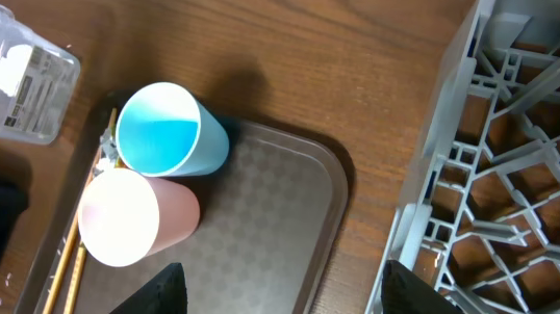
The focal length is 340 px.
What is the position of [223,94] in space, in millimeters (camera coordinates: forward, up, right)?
(359, 66, -60)

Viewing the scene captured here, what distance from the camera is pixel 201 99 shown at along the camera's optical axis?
1.196ft

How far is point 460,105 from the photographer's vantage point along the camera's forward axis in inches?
7.98

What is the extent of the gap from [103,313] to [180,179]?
0.164 meters

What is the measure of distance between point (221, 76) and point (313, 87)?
102 millimetres

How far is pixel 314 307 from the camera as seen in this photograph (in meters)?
0.300

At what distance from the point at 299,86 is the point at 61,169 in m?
0.295

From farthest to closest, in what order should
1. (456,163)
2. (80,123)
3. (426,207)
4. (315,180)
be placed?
1. (80,123)
2. (315,180)
3. (456,163)
4. (426,207)

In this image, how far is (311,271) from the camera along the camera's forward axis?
301 mm

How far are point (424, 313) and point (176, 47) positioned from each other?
380 millimetres

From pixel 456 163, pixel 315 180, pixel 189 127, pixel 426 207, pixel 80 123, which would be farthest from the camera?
pixel 80 123

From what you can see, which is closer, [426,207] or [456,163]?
[426,207]

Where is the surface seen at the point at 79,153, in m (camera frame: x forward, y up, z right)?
(0.385, 0.004, -0.227)

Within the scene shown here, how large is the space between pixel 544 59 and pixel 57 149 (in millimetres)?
502

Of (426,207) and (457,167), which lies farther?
(457,167)

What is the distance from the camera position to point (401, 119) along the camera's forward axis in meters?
0.307

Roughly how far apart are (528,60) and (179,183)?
0.335 m

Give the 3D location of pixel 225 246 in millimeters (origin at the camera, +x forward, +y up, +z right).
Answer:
(328, -88, -53)

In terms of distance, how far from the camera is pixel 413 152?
298 millimetres

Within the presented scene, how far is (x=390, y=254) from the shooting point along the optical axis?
0.819ft

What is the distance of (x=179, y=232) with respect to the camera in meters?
0.299

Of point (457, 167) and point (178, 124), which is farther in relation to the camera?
point (178, 124)

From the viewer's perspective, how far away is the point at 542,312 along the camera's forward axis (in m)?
0.240
